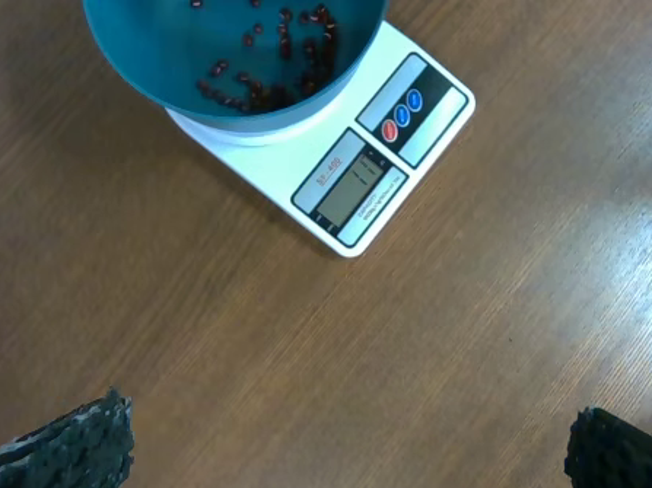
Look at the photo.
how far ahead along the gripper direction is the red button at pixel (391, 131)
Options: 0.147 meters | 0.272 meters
0.272 meters
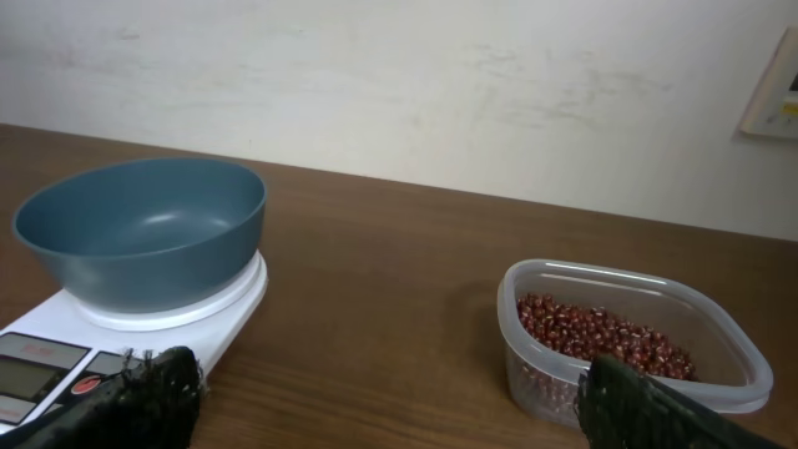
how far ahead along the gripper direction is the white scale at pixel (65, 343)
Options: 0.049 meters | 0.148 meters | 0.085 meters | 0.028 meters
0.148 meters
